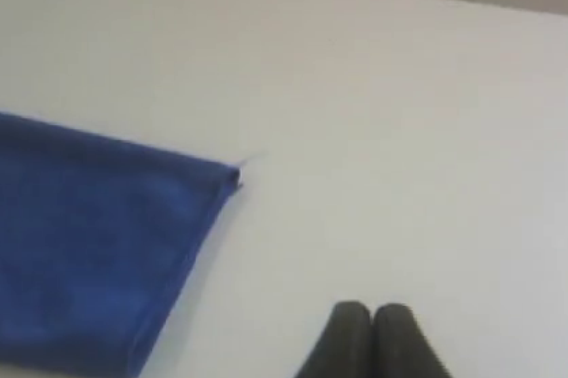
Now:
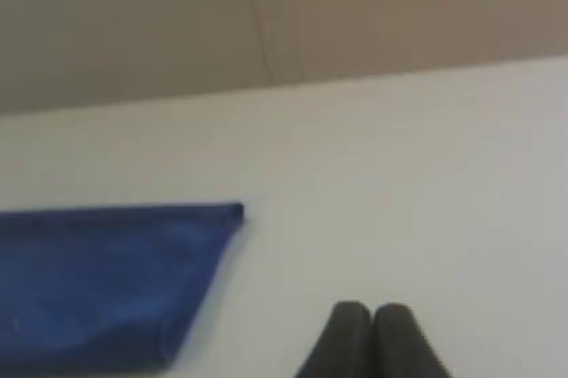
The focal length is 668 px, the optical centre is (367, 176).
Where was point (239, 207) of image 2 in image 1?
[235, 173]
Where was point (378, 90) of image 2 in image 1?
[410, 13]
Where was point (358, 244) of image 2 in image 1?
[358, 251]
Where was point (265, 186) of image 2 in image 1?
[265, 134]
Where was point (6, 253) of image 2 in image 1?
out of view
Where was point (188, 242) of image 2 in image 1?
[171, 211]
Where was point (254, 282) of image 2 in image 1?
[239, 279]
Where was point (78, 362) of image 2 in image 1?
[35, 359]
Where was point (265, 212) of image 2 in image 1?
[261, 175]
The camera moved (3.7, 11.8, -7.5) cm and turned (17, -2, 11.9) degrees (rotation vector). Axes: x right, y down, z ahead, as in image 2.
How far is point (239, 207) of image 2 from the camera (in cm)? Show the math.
Match in image 1: (235, 173)
Lens distortion: small
Without the rotation = (235, 173) rotated by (-17, 2, -11.9) degrees = (277, 402)
Disparity in y = 402 - 207 = 195 px
Pixels from centre = 402 - 176 = 226 px
Depth = (focal length * move down - pixels from centre * move ahead) / disparity = (668 * 11.8 - 226 * (-7.5)) / 195 = (7882.4 - (-1695)) / 195 = 9577.4 / 195 = 49.1 cm
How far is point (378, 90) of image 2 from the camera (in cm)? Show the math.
Match in image 1: (410, 13)
Lens distortion: small
Without the rotation = (410, 13) rotated by (-17, 2, -11.9) degrees = (419, 205)
Disparity in y = 205 - 90 = 115 px
Pixels from centre = 205 - 176 = 29 px
Depth = (focal length * move down - pixels from centre * move ahead) / disparity = (668 * 11.8 - 29 * (-7.5)) / 115 = (7882.4 - (-217.5)) / 115 = 8099.9 / 115 = 70.4 cm
